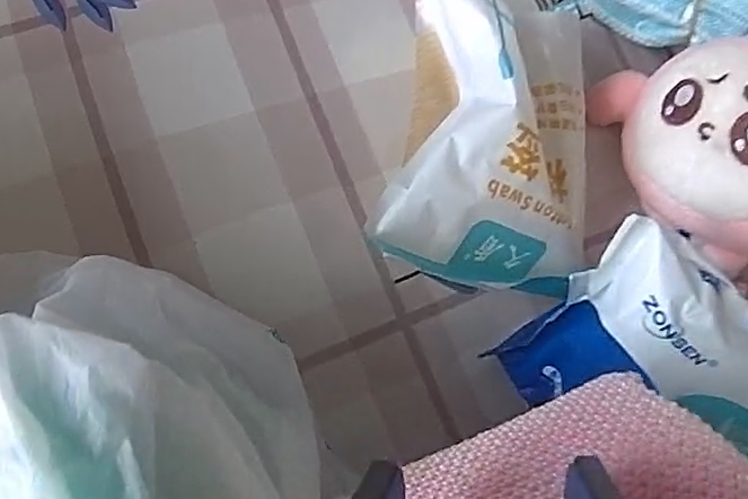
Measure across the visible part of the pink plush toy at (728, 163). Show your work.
Physical span ≈ 9.1 cm
Edge pixels: (709, 42), (745, 268)
Span in pixels = √((745 - 709)² + (268 - 42)²) = 229 px
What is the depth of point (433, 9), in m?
0.29
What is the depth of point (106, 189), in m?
0.26
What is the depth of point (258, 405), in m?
0.20
